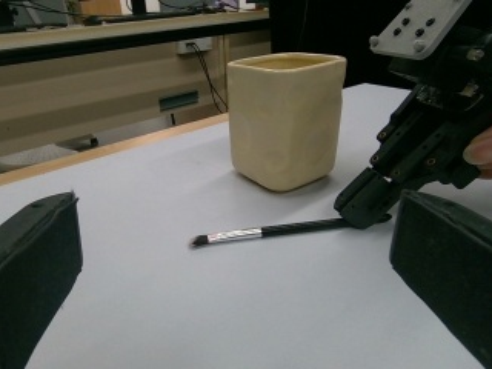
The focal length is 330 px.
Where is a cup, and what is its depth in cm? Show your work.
Position in the image: (285, 117)
Edges: (229, 122), (339, 122)
Size in pixels = 339 - 229 = 110 px
Real size: about 9.6 cm
Depth = focal length * real size / size in pixels = 330 * 9.6 / 110 = 28.8 cm
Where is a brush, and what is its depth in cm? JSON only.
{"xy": [266, 231], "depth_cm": 25.2}
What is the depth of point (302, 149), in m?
0.285
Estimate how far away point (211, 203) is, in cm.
30.0
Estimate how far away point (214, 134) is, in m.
0.457
